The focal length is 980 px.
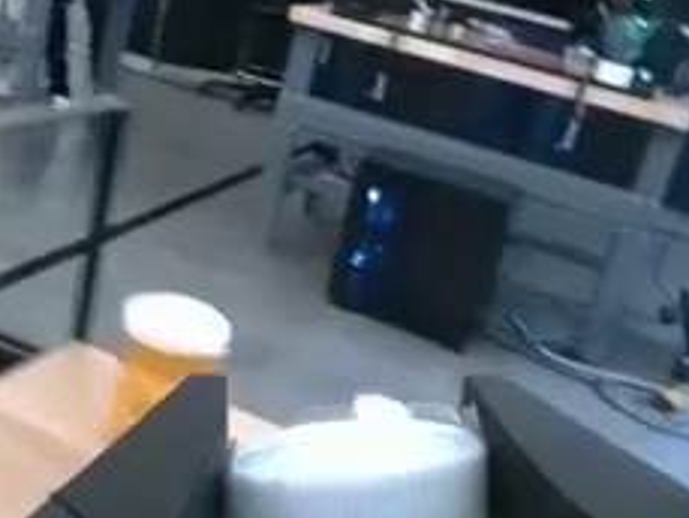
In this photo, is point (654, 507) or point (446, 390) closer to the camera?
point (654, 507)

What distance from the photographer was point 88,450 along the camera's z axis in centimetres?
42.5

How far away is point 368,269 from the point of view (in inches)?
123.09

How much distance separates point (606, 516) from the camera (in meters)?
0.076

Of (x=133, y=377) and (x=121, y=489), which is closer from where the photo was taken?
(x=121, y=489)

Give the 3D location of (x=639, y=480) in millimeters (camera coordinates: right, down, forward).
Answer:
(23, 17, 79)

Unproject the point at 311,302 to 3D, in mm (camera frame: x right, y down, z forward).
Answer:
(-109, 132, 3009)

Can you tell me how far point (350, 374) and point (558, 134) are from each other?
3.761ft

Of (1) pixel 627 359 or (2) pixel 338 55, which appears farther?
(2) pixel 338 55

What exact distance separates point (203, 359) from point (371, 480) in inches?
13.36

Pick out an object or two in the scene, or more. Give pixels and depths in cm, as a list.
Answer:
- white cap (356, 495): 8.8 cm

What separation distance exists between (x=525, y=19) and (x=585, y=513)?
3.278 metres

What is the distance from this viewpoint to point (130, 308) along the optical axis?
0.425 meters

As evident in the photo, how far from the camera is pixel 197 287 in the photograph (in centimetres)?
292.3

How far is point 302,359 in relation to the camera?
2619mm

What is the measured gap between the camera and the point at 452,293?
10.113ft

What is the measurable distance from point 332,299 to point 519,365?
606 millimetres

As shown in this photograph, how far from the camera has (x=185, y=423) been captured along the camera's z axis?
8.6cm
